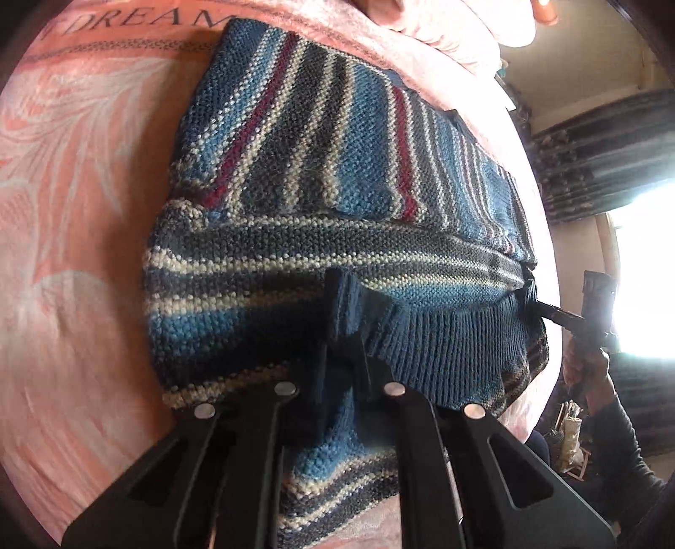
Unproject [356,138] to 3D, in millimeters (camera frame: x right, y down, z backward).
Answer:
(12, -93, -157)

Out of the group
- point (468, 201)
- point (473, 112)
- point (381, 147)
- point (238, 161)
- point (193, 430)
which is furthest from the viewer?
point (473, 112)

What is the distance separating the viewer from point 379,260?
16.7cm

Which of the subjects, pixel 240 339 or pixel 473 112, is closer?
pixel 240 339

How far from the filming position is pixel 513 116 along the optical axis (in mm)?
1526

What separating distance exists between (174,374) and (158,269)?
0.149 ft

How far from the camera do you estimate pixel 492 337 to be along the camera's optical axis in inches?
8.93

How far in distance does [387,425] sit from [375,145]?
0.169 meters

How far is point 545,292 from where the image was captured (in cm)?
47.5

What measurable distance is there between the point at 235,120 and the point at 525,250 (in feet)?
1.380

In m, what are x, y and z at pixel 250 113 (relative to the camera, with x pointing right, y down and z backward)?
(-0.048, -0.089, -0.114)

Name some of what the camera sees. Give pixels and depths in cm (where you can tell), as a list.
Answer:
- bright window (641, 275)
- pink bedspread (76, 210)
- ribbed blue hem (446, 338): 18.5 cm

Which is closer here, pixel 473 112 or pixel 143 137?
pixel 143 137

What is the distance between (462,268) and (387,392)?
7.58 inches

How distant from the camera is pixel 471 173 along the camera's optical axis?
260 mm

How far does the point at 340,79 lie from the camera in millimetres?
158

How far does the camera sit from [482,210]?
10.09 inches

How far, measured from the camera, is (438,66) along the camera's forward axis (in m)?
0.364
